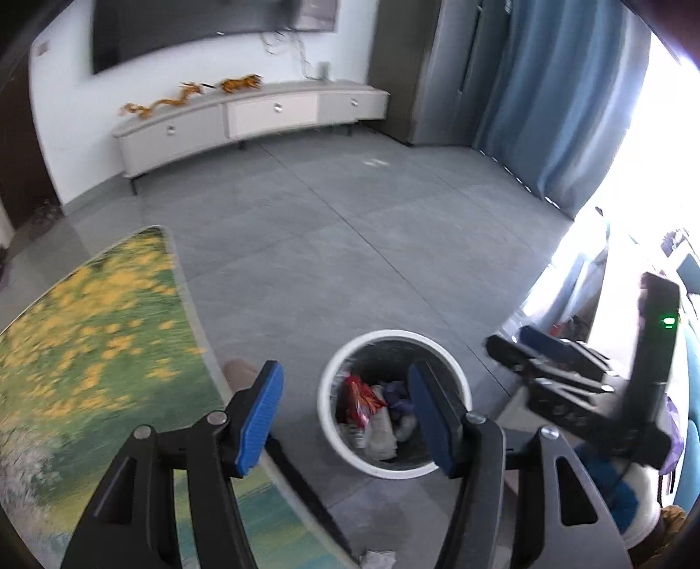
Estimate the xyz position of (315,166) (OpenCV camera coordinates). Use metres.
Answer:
(-0.172, -0.718, 1.375)

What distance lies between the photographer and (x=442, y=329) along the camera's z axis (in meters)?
0.801

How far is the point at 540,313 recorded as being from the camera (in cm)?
91.0

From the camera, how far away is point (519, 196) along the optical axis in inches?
62.12

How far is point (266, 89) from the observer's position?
1228mm

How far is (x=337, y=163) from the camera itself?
1.420 meters

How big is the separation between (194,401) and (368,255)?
2.780 feet

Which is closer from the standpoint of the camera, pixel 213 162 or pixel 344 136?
pixel 213 162

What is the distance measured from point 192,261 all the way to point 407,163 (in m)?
1.388

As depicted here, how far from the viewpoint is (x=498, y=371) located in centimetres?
72.7

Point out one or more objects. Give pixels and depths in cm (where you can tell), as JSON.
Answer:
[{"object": "red snack bag", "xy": [360, 398], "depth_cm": 45.3}, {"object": "white scrap", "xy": [377, 559]}, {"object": "purple wrapper", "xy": [396, 392], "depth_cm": 51.5}, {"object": "flowered rug", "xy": [88, 324]}, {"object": "white bin", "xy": [326, 390], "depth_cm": 38.9}]

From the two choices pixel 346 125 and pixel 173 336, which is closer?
pixel 173 336

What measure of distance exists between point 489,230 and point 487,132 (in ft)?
4.650

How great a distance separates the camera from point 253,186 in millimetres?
1190

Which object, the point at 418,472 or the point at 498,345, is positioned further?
the point at 418,472

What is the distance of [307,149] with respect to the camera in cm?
152.2

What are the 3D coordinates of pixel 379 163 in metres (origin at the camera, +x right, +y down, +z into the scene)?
(0.202, -0.794, 1.489)

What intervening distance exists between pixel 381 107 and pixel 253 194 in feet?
4.225
